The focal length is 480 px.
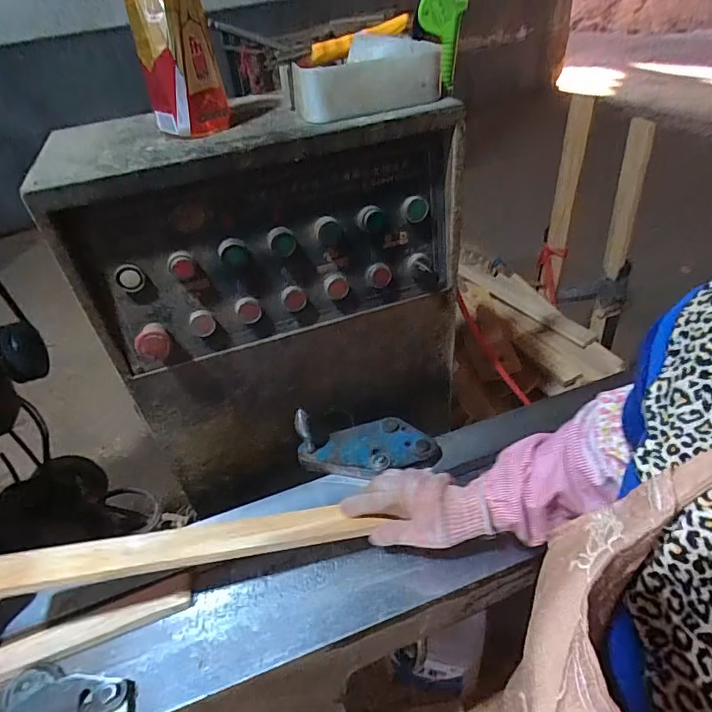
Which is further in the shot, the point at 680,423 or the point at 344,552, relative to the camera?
the point at 344,552

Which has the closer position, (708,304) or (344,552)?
(708,304)

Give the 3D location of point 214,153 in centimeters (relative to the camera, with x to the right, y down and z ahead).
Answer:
(-13.5, -19.3, 46.3)

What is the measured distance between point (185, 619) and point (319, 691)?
0.194 meters

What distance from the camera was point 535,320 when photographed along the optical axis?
127.2cm

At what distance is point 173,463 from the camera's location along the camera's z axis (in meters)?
0.677

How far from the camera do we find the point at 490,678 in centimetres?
112.5

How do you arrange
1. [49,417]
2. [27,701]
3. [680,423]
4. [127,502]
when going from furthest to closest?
1. [49,417]
2. [127,502]
3. [27,701]
4. [680,423]

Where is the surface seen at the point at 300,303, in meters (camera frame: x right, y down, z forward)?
(-0.069, -0.065, 0.595)

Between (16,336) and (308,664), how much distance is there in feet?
2.237

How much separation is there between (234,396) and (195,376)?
0.209ft

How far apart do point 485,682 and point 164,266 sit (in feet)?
3.813

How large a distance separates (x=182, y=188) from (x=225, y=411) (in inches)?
11.84

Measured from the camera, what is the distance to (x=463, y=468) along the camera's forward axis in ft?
2.190

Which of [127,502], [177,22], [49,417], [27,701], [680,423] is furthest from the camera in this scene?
[49,417]

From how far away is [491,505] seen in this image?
1.738 feet

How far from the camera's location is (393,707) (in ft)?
3.694

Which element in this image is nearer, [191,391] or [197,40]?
[197,40]

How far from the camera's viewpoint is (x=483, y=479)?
1.851 ft

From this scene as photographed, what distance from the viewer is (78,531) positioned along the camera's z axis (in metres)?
0.971

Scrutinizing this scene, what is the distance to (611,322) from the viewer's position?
1128 mm

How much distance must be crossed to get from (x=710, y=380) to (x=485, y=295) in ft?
3.877

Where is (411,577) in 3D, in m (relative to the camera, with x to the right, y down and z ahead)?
(0.067, 0.267, 0.582)
